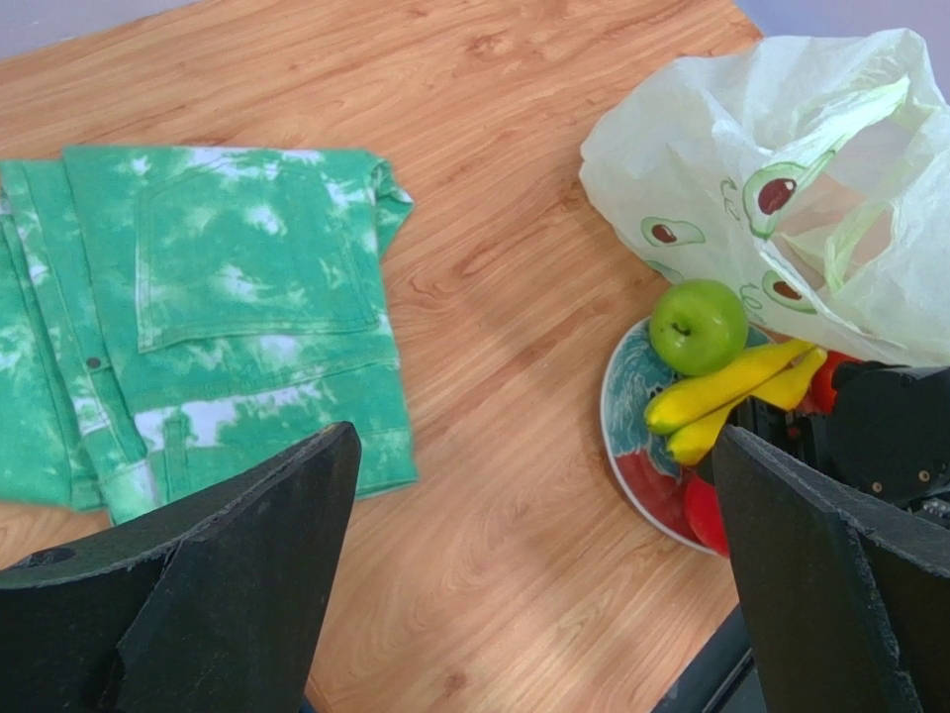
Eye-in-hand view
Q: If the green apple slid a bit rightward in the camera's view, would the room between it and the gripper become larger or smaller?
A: larger
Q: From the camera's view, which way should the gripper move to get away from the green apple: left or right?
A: left
